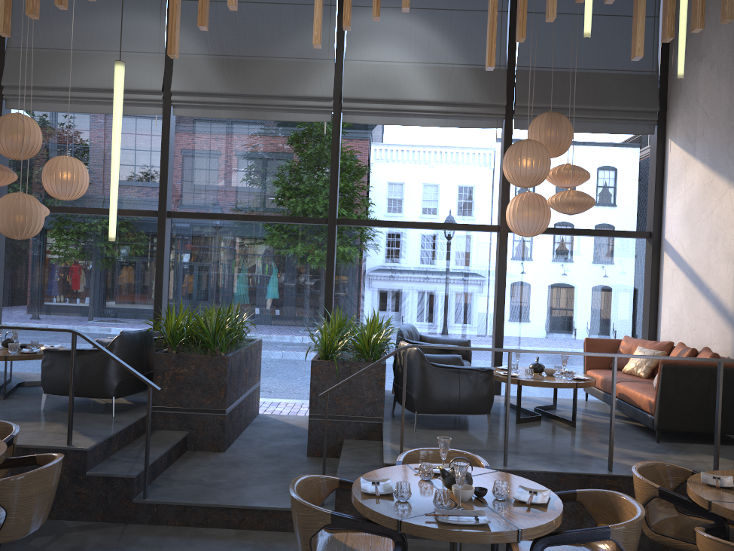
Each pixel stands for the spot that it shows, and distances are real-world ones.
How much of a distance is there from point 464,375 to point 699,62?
437cm

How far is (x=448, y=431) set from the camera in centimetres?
592

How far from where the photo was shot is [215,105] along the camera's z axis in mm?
8074

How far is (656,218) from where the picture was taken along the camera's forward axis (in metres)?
7.98

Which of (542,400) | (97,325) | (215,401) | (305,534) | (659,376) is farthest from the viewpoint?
(97,325)

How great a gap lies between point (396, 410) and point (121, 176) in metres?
4.50

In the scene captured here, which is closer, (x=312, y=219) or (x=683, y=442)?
(x=683, y=442)

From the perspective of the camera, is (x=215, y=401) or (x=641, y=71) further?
(x=641, y=71)

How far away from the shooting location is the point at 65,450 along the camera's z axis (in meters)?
4.87

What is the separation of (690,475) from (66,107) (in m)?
7.68

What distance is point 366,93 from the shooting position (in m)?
8.01

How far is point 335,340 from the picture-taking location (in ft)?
21.1

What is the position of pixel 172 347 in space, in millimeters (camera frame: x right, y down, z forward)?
(-1777, 654, 6096)

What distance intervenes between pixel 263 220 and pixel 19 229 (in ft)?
8.75

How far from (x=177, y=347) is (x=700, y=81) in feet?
20.0

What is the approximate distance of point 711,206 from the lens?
22.3ft

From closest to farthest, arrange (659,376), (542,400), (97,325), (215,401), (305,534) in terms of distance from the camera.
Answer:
(305,534) → (659,376) → (215,401) → (542,400) → (97,325)

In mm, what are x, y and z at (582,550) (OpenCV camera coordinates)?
(1184, 1511, 3669)

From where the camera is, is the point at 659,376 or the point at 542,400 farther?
the point at 542,400

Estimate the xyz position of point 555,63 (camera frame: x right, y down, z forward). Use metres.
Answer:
(2.26, -2.54, 8.02)

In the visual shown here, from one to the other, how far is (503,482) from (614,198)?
23556 millimetres

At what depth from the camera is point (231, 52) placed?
26.6 ft

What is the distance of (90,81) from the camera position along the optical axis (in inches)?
318
